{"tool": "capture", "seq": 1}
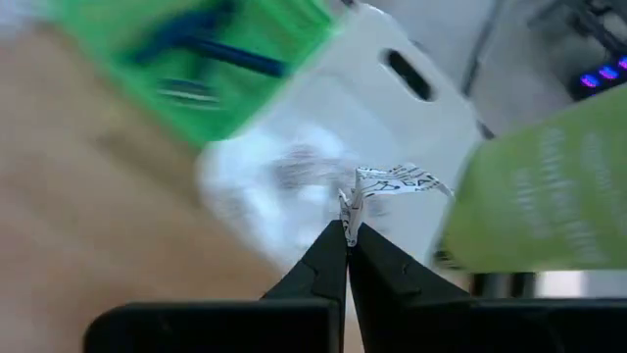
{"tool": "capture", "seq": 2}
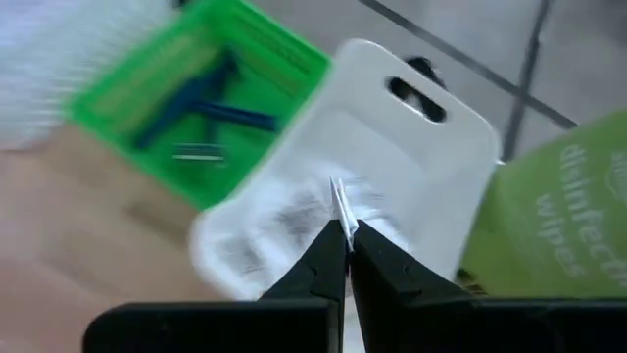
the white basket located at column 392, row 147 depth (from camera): 30.0 centimeters
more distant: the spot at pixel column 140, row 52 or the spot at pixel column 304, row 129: The spot at pixel column 304, row 129
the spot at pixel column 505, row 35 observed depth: 190.9 centimeters
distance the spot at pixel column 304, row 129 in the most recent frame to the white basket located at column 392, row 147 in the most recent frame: 8.5 centimeters
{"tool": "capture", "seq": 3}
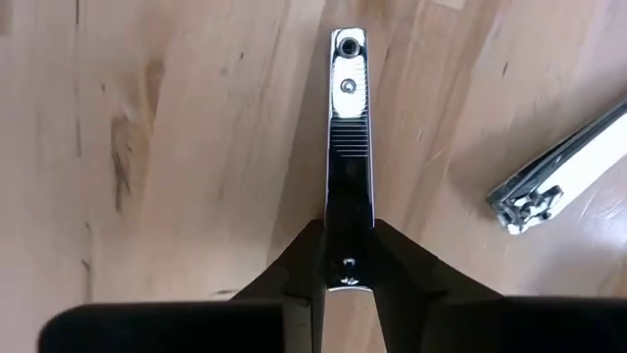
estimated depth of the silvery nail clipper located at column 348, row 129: 9.4 centimeters
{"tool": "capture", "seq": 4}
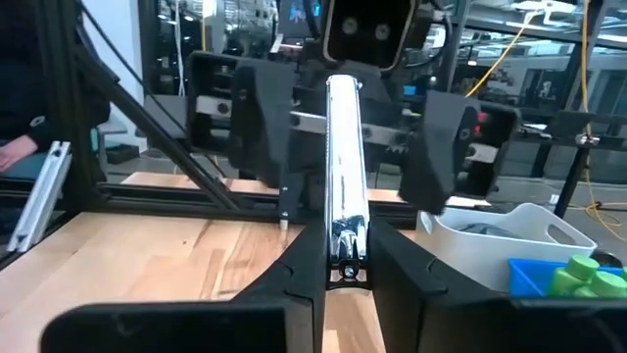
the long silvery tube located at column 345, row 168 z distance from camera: 10.5 centimeters
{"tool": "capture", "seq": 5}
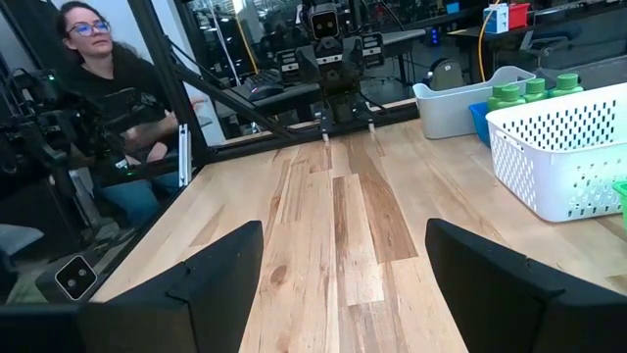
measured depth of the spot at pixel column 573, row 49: 310.0 centimeters
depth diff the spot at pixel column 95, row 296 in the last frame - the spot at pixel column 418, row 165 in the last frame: -11.2 centimeters
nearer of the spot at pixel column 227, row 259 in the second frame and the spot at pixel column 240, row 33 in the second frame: The spot at pixel column 227, row 259 in the second frame
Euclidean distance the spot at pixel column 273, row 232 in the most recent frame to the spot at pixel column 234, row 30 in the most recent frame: 249.4 centimeters
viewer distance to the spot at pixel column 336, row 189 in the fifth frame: 49.4 centimeters
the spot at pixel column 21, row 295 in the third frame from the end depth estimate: 10.2 centimeters
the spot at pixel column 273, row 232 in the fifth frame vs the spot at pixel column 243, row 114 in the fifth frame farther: The spot at pixel column 243, row 114 in the fifth frame
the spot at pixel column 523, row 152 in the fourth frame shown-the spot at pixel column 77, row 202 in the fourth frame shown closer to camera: The spot at pixel column 77, row 202 in the fourth frame shown
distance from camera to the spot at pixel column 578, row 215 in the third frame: 10.8 centimeters
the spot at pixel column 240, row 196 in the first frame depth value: 22.9 centimeters
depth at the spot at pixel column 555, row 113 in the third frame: 10.2 centimeters
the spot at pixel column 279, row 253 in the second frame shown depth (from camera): 23.3 centimeters
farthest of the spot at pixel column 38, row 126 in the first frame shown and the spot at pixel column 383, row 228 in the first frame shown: The spot at pixel column 383, row 228 in the first frame shown
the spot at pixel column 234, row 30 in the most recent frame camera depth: 250.6 centimeters
